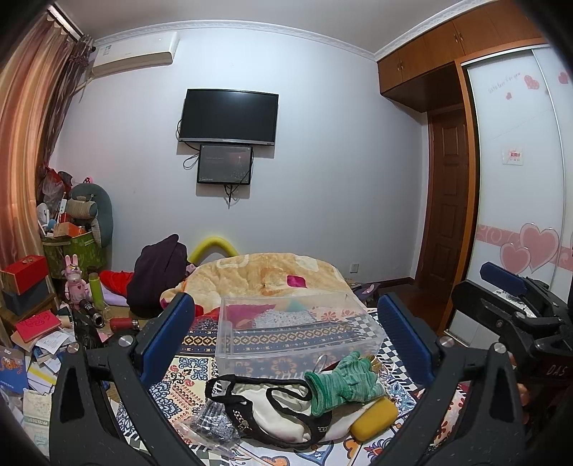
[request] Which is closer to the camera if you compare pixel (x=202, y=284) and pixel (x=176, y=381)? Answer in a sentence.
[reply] The closer one is pixel (x=176, y=381).
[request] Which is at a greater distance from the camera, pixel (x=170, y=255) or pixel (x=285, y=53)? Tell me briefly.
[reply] Probably pixel (x=285, y=53).
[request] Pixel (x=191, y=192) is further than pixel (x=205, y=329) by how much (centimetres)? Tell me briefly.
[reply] 115.6 cm farther.
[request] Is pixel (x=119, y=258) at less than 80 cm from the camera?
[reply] nope
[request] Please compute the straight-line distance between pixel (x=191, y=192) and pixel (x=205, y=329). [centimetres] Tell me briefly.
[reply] About 137.7 cm.
